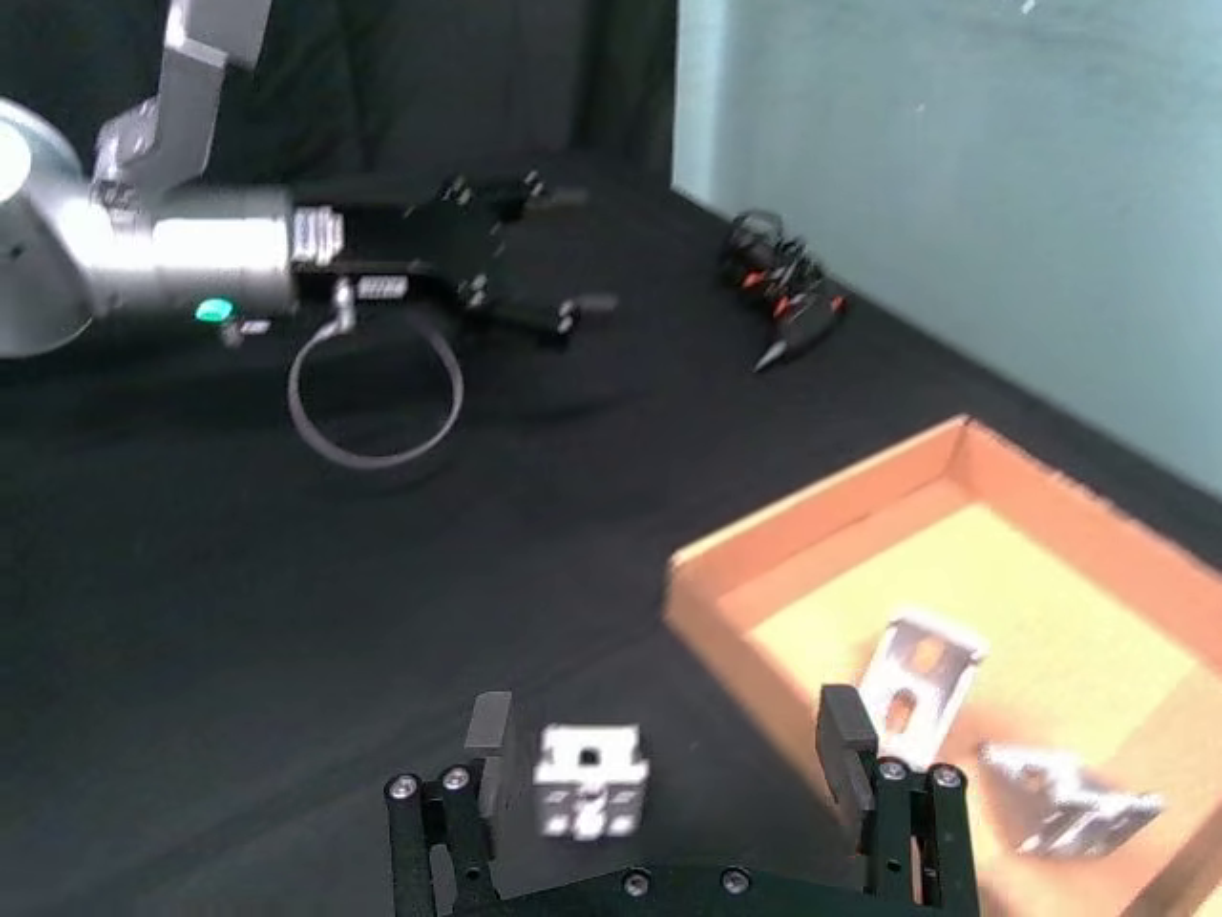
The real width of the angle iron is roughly 36 mm.
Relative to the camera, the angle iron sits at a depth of 241 mm.
